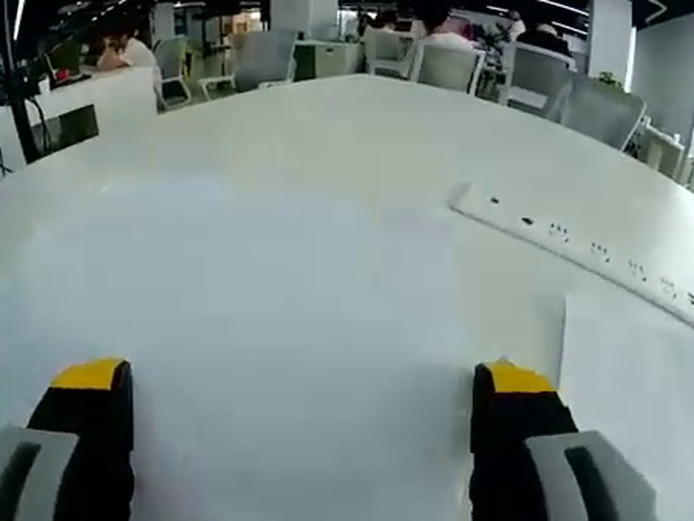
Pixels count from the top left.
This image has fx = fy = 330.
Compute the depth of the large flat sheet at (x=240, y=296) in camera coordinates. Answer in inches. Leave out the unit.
6.1

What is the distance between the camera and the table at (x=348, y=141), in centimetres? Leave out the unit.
34.2

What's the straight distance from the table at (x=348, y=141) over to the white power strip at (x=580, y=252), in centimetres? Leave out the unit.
26.0

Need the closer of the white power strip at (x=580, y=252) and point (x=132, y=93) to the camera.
white power strip at (x=580, y=252)

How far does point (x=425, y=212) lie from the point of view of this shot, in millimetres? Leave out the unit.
231

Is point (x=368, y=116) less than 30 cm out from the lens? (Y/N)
N

